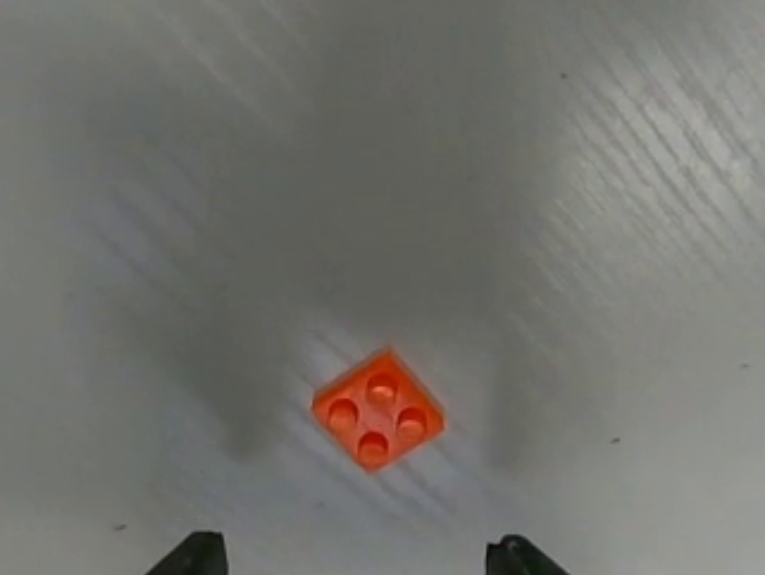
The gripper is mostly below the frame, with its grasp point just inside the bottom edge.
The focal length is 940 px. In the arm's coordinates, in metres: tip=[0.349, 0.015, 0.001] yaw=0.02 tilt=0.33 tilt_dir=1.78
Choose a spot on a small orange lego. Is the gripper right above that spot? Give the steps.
Small orange lego: pixel (377, 406)
Where the gripper would land: (360, 486)
Offset right in the picture ≈ 0.003 m
Offset up in the picture ≈ 0.017 m
Picture right, in the arm's axes = (cos(yaw), sin(yaw)) = (cos(0.02), sin(0.02)) = (1.000, 0.020)
Picture up, in the arm's axes = (-sin(yaw), cos(yaw)) = (-0.020, 1.000)
Move = offset right * picture right + offset up * picture up = 0.003 * (1.000, 0.020) + 0.017 * (-0.020, 1.000) = (0.003, 0.017) m
Target = tip + move = (0.349, 0.015) + (0.003, 0.017) = (0.352, 0.032) m
Distance to move = sqrt(0.003^2 + 0.017^2) = 0.017 m
Lined up (within 0.02 m)? 0.017 < 0.02, so yes
